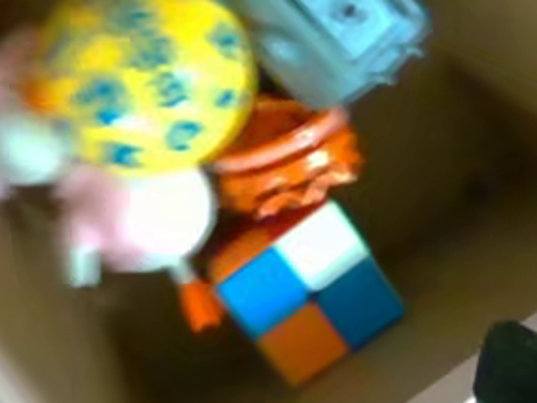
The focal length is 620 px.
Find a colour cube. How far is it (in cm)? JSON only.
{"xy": [307, 292], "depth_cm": 21.4}
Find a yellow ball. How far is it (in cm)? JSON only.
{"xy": [142, 76], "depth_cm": 17.1}
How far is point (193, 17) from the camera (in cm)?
17.6
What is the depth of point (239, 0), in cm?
18.7
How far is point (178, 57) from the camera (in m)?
0.173
